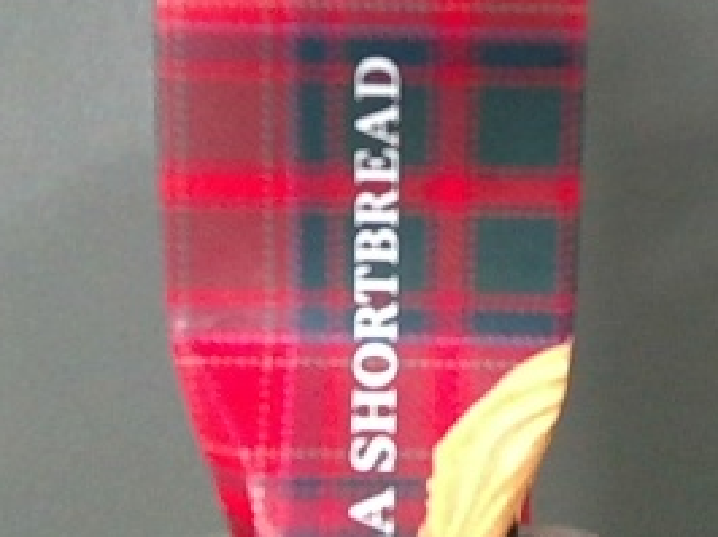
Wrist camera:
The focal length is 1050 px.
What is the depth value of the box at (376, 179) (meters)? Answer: 0.099
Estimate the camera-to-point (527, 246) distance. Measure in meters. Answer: 0.100
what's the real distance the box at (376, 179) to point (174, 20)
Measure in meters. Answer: 0.024
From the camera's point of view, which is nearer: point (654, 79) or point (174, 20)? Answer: point (174, 20)
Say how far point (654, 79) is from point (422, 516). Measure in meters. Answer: 0.226
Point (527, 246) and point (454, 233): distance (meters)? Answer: 0.007
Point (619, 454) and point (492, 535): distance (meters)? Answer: 0.238
